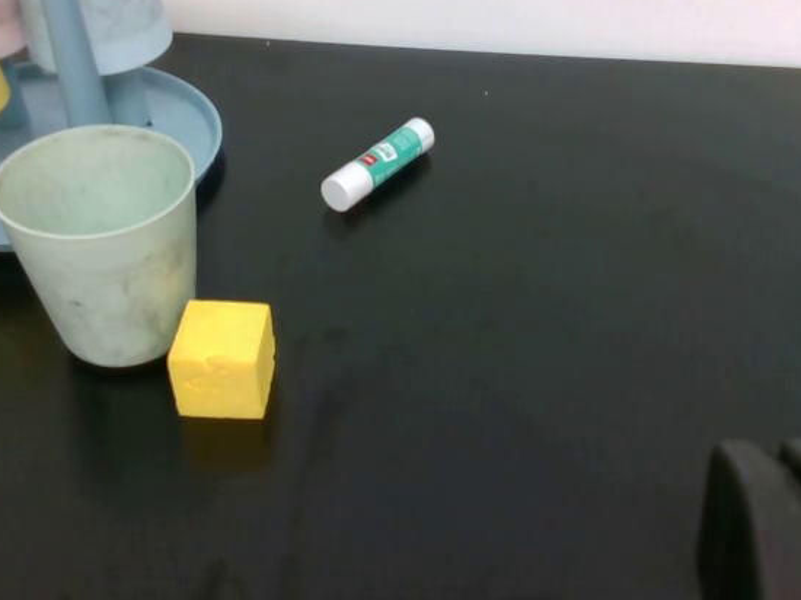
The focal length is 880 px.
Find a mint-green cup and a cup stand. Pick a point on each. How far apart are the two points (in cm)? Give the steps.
Mint-green cup: pixel (99, 239), depth ≈ 33.9 cm
Cup stand: pixel (174, 118), depth ≈ 53.9 cm
Difference in the image plane ≈ 8.3 cm
Depth difference = 53.9 - 33.9 = 20.0 cm
Distance = √(difference in the image plane² + depth difference²) = √(8.3² + 20.0²) = 21.7 cm
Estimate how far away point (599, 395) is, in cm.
39.9
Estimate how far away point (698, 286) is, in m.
0.457
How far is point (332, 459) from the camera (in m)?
0.365
